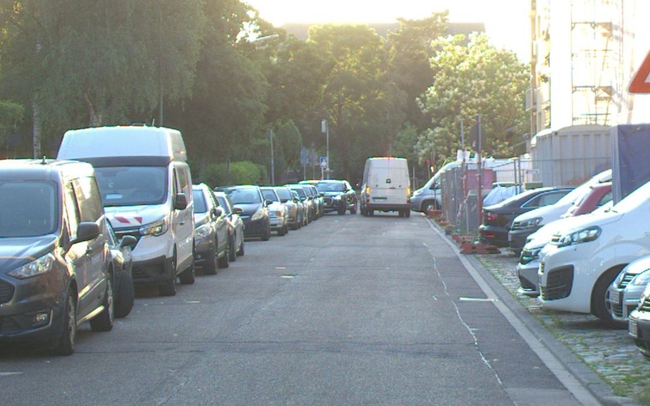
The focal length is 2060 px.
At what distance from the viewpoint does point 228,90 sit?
7703cm

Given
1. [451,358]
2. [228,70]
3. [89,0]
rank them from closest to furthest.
[451,358] → [89,0] → [228,70]

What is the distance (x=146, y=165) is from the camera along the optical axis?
1169 inches

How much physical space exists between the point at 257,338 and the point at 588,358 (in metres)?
3.53

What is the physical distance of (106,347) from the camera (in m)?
19.7

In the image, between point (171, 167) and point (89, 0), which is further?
point (89, 0)

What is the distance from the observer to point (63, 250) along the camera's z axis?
18555 millimetres

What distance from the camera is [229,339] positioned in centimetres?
2065

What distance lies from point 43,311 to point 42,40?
5321cm

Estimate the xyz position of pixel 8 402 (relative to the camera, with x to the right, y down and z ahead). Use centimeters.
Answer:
(-229, 143, 1504)

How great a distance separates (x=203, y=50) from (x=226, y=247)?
41494mm

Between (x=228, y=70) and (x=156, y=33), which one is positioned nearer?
(x=156, y=33)

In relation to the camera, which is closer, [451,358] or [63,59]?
[451,358]

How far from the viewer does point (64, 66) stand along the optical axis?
63.4 metres

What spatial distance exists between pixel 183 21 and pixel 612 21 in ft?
44.2

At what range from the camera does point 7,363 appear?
60.0 feet

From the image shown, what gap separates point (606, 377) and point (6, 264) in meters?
5.24

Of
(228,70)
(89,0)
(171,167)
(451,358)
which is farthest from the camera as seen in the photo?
(228,70)

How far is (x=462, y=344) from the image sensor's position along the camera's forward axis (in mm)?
20605

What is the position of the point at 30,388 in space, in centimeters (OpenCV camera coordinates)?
(-226, 141, 1594)

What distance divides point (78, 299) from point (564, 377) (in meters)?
4.35

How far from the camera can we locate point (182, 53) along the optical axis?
207 ft

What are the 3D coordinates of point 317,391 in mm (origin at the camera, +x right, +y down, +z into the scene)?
(-54, 1409, 15513)
